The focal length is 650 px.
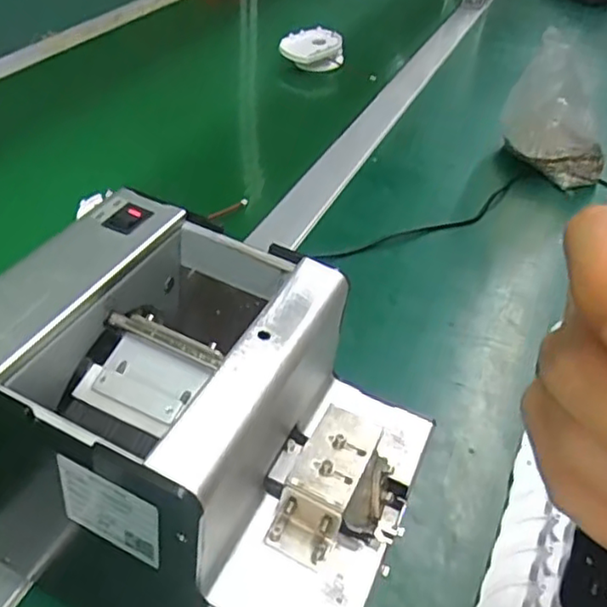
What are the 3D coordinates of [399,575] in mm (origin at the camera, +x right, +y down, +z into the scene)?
(48, 135, 341)

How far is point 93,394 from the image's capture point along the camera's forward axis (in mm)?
251

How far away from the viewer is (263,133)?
143.4 centimetres

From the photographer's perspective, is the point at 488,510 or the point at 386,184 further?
the point at 386,184

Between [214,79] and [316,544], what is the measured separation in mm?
1461

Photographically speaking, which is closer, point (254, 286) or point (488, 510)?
point (254, 286)

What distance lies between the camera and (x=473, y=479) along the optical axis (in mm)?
389

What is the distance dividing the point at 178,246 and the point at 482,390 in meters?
0.235

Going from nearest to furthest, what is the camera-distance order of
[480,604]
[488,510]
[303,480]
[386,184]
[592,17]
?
[303,480], [480,604], [488,510], [386,184], [592,17]

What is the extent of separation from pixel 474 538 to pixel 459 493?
27 millimetres

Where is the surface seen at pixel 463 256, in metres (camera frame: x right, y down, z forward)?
(0.133, -0.040, 0.545)

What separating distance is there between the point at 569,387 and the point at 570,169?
20.88 inches

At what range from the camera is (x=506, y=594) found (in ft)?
1.087

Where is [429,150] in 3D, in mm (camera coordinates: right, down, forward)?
(125, -152, 643)

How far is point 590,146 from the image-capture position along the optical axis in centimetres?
63.6

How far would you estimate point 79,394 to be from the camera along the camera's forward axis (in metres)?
0.252

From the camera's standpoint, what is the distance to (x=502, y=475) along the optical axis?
0.390 meters

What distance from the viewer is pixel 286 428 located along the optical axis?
11.74 inches

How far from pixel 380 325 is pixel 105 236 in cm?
24.2

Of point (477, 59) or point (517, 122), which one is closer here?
point (517, 122)

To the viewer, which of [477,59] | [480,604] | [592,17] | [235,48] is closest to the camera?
[480,604]

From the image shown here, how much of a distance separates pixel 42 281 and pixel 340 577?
16.2 cm

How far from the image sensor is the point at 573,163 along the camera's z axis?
64.5cm
